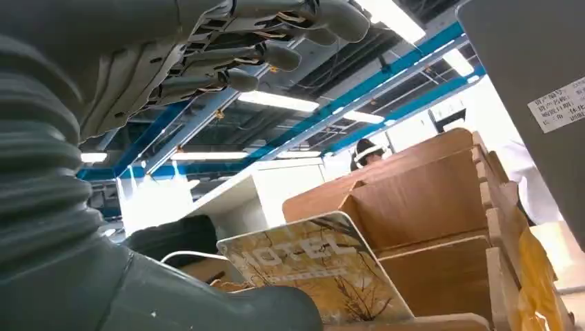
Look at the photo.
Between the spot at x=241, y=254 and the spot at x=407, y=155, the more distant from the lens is the spot at x=407, y=155.
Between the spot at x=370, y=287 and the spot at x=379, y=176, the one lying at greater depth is the spot at x=379, y=176.
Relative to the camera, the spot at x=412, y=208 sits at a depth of 202 mm.
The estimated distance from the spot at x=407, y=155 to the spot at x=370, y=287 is 149 mm.
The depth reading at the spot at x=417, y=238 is 200 mm.
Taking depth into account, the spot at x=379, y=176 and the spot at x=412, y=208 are 36 mm apart.
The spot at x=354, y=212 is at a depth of 224 mm.
